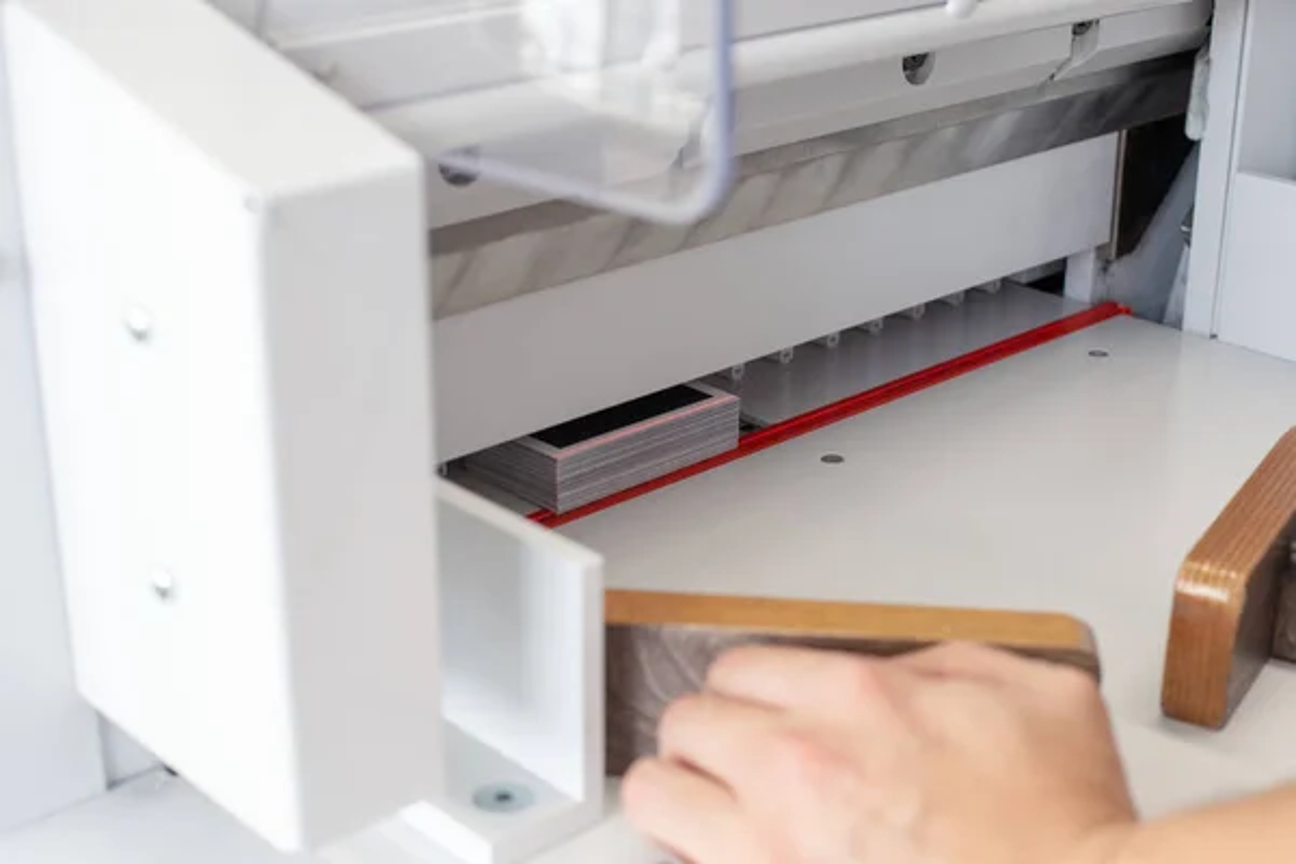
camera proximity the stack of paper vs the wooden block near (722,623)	the wooden block
